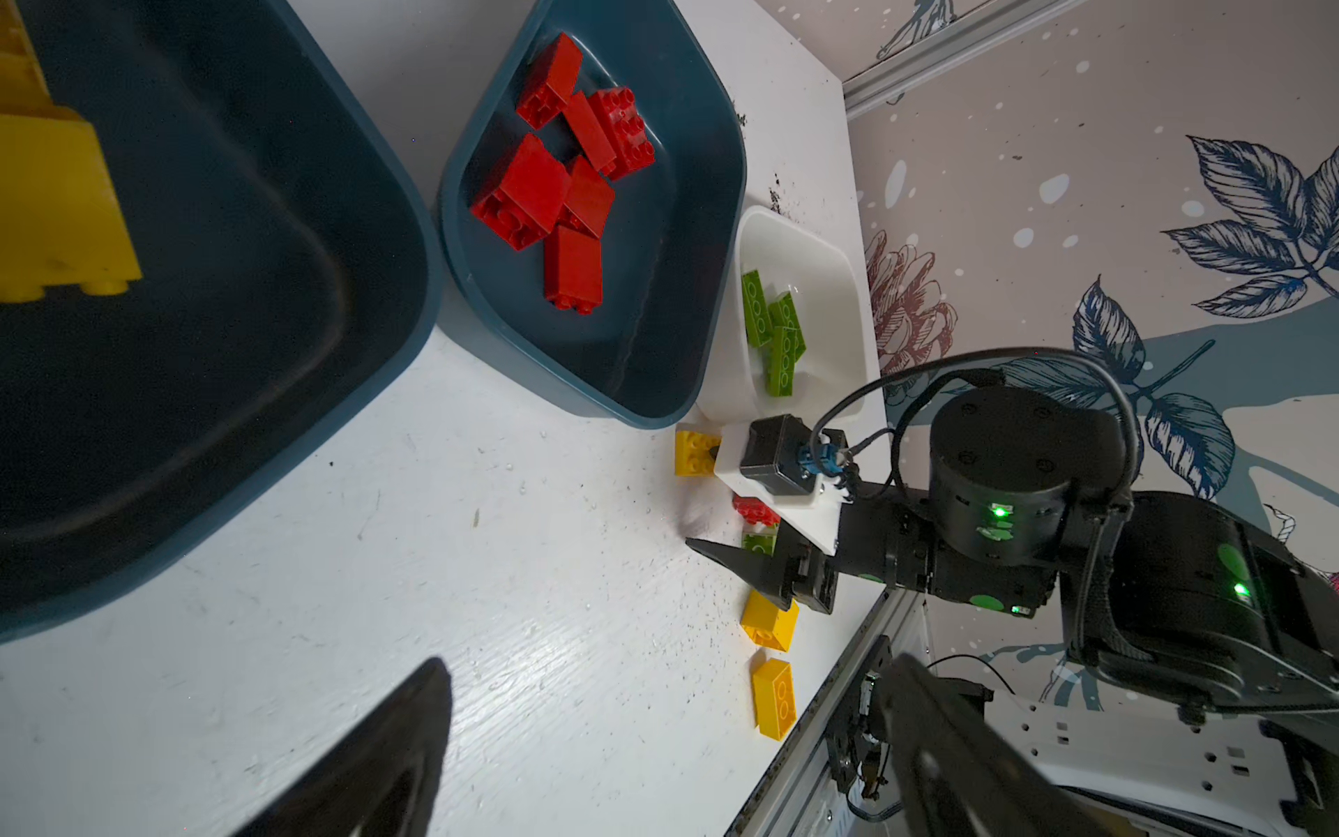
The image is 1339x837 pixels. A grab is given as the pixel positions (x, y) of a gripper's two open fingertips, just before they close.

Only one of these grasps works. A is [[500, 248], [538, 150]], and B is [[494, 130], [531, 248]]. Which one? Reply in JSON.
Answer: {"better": "A", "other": "blocked"}

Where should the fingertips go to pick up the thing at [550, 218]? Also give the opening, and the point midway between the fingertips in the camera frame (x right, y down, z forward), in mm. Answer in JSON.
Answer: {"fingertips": [[492, 266], [568, 165]], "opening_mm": 84, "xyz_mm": [-75, -102, 262]}

